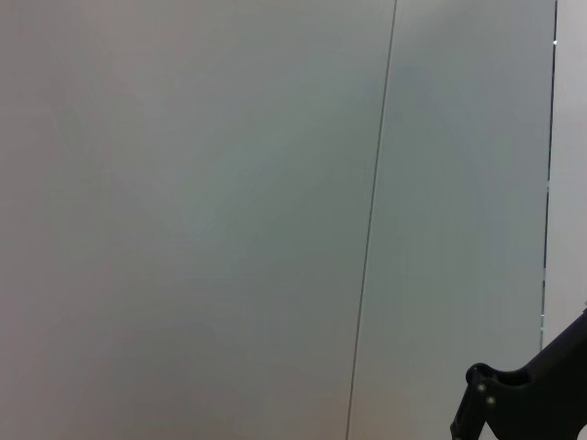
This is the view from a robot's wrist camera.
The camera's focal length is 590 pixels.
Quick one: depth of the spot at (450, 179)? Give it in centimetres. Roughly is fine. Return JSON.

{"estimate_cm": 76}

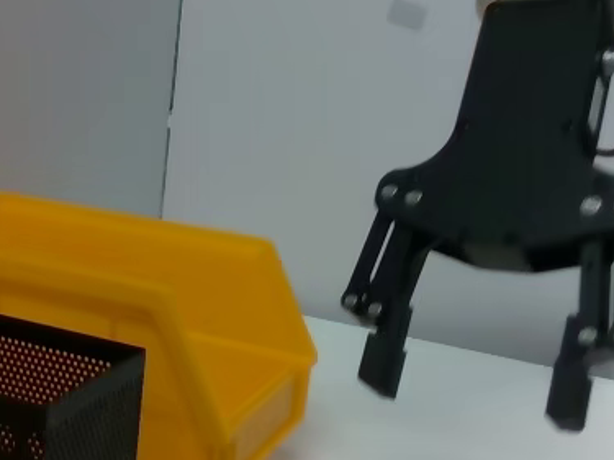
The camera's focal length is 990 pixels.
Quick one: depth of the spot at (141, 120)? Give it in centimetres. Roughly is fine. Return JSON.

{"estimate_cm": 84}

